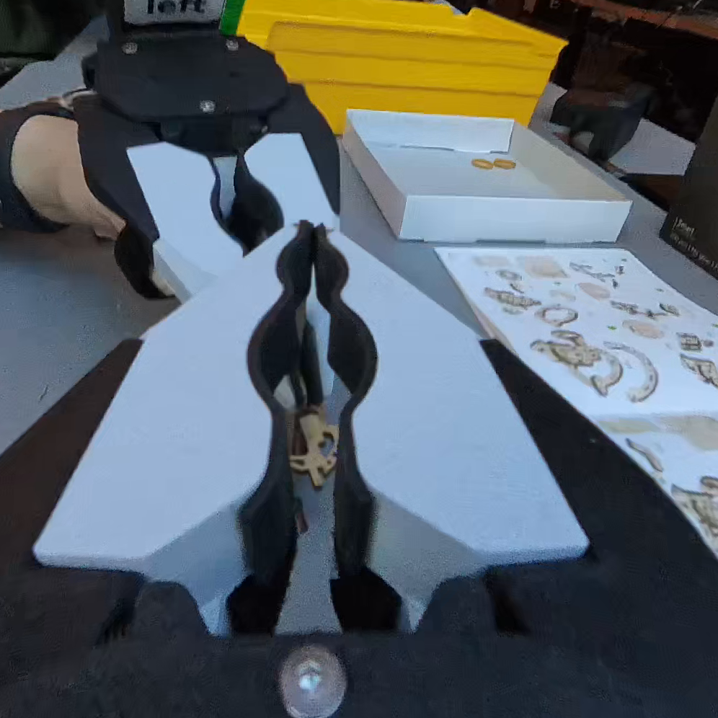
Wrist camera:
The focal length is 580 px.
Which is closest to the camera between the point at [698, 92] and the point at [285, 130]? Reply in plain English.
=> the point at [285, 130]
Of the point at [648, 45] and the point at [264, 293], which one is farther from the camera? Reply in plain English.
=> The point at [648, 45].
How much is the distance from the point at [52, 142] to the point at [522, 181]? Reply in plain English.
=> Looks like 15.1 inches.
